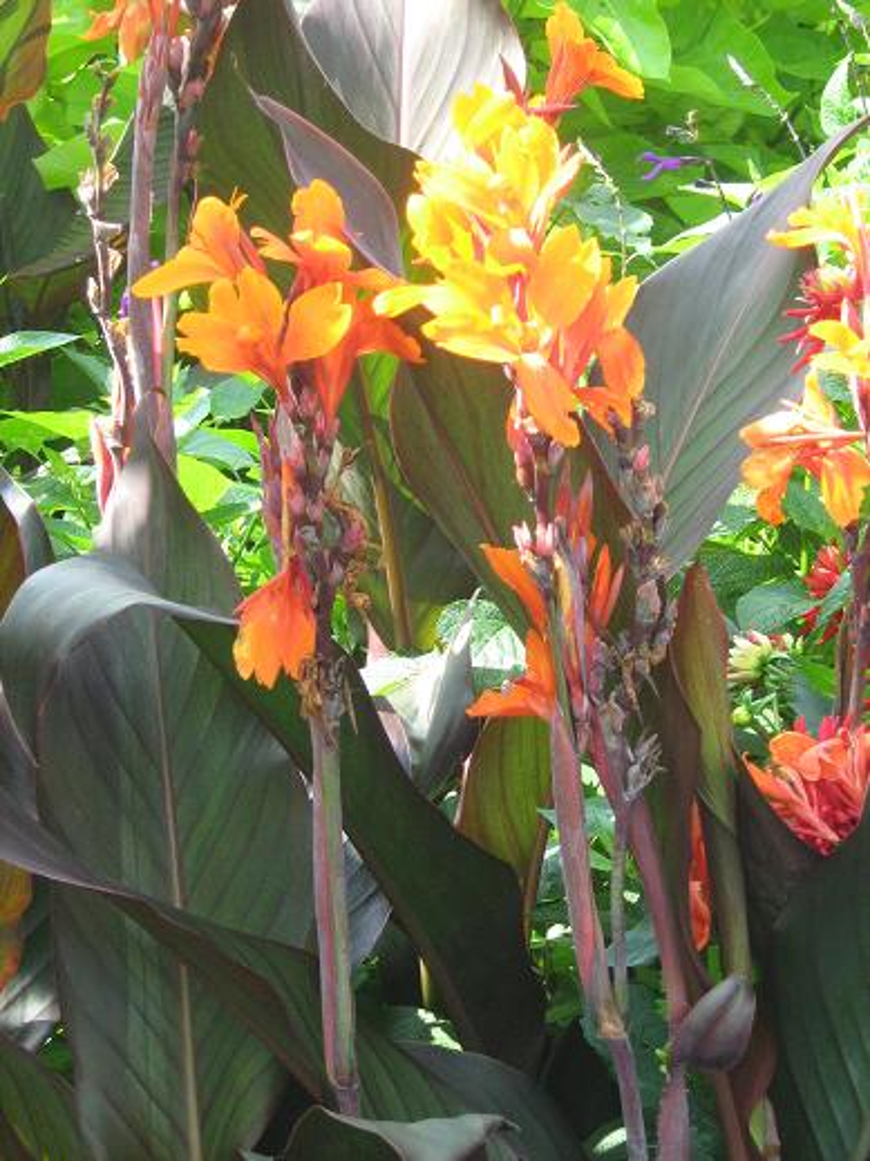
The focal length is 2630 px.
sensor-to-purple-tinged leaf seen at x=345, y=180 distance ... 1.59m
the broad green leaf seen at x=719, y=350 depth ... 1.79m
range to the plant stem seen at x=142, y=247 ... 1.69m
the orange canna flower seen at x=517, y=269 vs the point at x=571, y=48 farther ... the point at x=571, y=48
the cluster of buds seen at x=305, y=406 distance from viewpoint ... 1.37m
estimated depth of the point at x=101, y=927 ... 1.57m
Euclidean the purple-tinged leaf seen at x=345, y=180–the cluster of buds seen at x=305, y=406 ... 0.27m
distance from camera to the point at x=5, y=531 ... 1.71m
